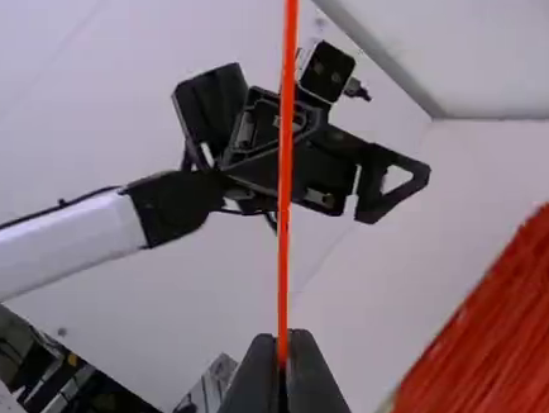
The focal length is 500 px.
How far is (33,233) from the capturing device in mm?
393

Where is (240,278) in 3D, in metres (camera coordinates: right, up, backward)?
(-0.063, -0.134, -0.946)

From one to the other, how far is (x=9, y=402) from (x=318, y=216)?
2.036 ft

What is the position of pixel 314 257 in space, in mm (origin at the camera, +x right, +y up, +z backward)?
(77, -98, -966)

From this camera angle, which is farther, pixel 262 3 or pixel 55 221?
pixel 262 3

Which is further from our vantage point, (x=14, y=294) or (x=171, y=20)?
(x=171, y=20)

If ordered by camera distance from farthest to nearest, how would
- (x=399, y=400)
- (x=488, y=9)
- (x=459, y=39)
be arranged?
(x=459, y=39), (x=488, y=9), (x=399, y=400)

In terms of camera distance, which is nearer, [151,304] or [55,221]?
[55,221]

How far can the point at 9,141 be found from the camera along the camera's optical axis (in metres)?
0.829

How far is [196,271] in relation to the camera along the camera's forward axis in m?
0.928

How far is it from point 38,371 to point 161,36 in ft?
4.919

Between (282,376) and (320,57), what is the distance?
0.345m

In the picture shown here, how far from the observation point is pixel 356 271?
84.3 cm

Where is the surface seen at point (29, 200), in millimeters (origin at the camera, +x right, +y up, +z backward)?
(-417, 10, -851)

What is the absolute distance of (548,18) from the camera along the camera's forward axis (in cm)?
55.3

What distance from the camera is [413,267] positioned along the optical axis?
718 millimetres

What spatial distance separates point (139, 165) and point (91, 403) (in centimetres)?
136.7

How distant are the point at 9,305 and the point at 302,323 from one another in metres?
0.509

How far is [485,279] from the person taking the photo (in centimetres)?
57.2

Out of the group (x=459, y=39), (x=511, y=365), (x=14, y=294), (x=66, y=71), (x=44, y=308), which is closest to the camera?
(x=14, y=294)

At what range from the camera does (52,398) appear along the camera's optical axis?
6.045ft

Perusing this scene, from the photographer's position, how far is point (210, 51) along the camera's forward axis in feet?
2.863

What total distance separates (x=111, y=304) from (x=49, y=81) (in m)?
0.403
